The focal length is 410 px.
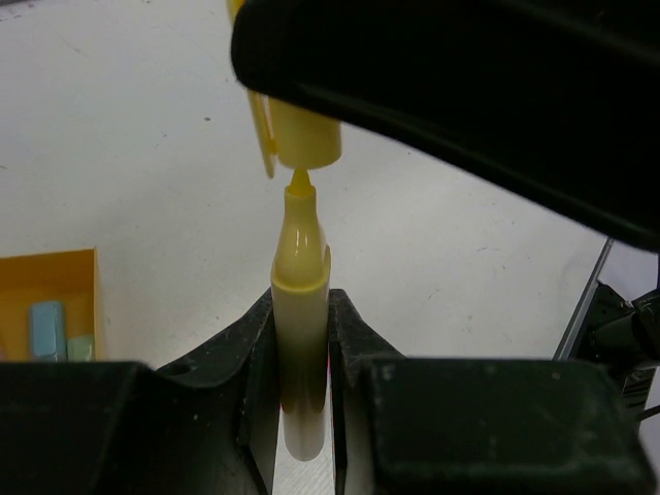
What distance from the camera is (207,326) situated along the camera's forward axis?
1.177 feet

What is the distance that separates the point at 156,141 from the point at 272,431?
0.397 metres

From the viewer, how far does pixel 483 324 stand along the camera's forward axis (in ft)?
1.509

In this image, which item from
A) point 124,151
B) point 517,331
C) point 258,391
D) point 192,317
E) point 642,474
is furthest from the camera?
point 517,331

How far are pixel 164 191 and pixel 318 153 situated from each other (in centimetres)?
36.9

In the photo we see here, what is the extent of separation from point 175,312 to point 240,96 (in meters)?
0.287

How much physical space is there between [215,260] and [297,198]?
0.315 m

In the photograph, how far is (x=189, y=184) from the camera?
41.9 cm

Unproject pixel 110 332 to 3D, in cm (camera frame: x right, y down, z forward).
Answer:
(-17.4, 6.7, 33.0)

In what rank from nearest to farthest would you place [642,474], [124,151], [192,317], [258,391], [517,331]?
[642,474] → [258,391] → [192,317] → [124,151] → [517,331]

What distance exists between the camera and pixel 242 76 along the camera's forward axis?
0.211ft

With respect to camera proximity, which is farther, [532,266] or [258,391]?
[532,266]

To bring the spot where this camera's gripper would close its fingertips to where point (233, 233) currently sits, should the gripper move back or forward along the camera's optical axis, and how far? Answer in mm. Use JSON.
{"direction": "forward", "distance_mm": 260}

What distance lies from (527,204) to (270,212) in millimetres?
387

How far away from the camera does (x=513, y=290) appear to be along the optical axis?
0.499 meters

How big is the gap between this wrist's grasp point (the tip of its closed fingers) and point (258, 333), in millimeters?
53

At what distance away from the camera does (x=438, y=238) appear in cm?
50.0

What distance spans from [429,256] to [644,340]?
248mm

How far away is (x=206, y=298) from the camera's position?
1.214 feet

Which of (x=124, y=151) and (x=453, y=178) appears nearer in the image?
(x=124, y=151)

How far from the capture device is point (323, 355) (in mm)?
112

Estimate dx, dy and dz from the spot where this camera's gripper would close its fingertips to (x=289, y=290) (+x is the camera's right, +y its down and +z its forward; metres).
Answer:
(-0.002, -0.008, -0.055)

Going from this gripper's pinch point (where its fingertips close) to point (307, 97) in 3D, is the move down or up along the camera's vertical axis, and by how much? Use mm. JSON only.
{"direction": "up", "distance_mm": 41}

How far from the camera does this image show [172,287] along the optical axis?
0.364m

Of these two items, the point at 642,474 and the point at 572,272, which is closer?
the point at 642,474

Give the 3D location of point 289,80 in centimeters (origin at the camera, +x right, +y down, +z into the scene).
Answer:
(-0.5, -2.6, 6.1)

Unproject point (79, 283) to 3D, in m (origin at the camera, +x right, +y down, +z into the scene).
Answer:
(-0.197, 0.026, 0.327)
